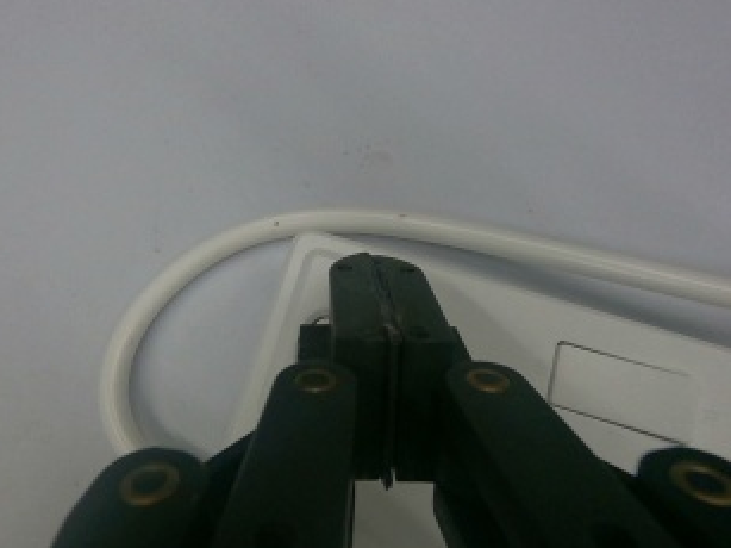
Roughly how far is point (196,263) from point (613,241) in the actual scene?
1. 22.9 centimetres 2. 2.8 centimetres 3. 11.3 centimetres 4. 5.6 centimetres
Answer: 3.
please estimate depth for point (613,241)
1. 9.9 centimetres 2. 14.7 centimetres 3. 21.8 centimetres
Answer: 2.
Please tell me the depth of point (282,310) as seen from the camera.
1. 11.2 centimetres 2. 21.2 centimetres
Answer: 1.
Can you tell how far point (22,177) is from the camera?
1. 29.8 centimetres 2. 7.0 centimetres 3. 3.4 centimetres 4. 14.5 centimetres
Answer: 4.
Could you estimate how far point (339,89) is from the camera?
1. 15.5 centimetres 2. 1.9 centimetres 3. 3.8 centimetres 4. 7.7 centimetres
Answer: 1.
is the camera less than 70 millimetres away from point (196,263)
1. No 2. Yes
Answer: 1.
